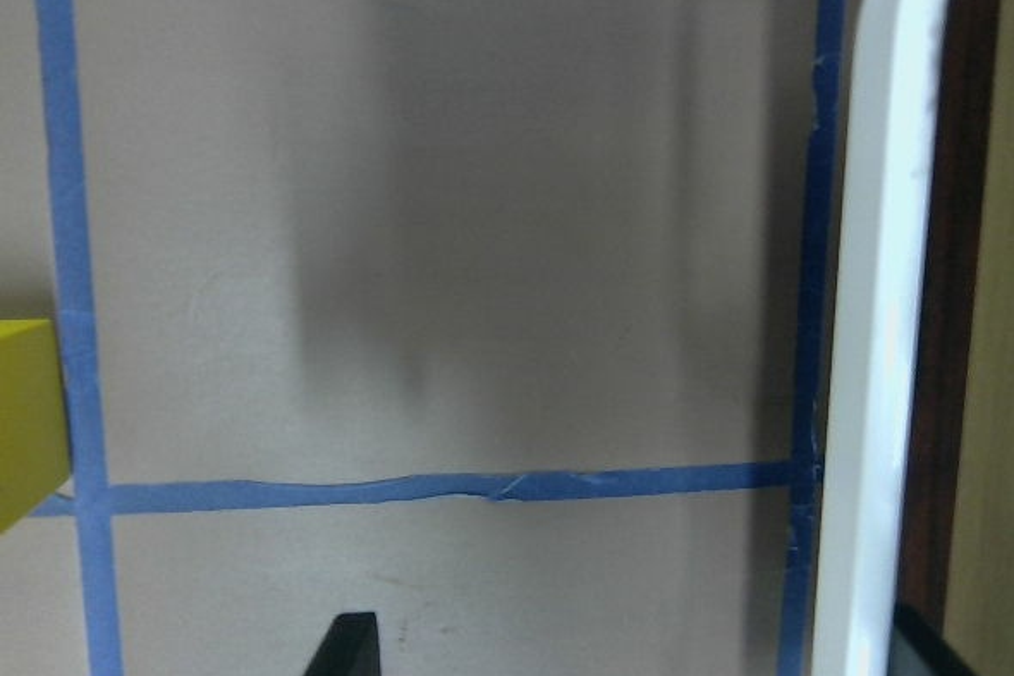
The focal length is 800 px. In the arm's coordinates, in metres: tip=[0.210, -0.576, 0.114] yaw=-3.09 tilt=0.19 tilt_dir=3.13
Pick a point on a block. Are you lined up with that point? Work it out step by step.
Block: at (31, 406)
Spot straight below the gripper: (525, 464)
Gap right in the image: about -0.144 m
Gap up in the image: about 0.033 m
Image right, in the arm's axes = (cos(yaw), sin(yaw)) = (cos(-3.09), sin(-3.09)) = (-0.999, -0.052)
Image up, in the arm's axes = (-sin(yaw), cos(yaw)) = (0.052, -0.999)
Move = gap right * image right + gap up * image up = -0.144 * (-0.999, -0.052) + 0.033 * (0.052, -0.999) = (0.146, -0.025) m
Goal = tip + move = (0.210, -0.576) + (0.146, -0.025) = (0.356, -0.601) m
Length of the move = sqrt(0.146^2 + (-0.025)^2) = 0.148 m
Lined up (within 0.02 m)? 0.148 >= 0.02, so no
